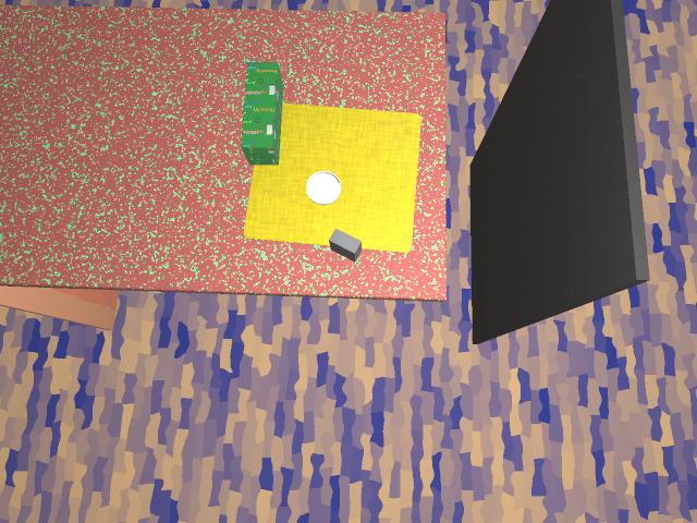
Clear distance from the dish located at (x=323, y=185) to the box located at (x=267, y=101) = 80 mm
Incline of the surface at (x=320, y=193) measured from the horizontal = 0 deg
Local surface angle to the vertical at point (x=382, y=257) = 89 deg
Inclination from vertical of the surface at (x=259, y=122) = 90 deg
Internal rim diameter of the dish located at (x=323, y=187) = 74 mm
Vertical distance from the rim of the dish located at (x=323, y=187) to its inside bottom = 11 mm
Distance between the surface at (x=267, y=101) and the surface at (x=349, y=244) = 358 mm
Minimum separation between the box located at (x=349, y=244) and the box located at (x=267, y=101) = 217 mm
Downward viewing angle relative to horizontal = 76 deg
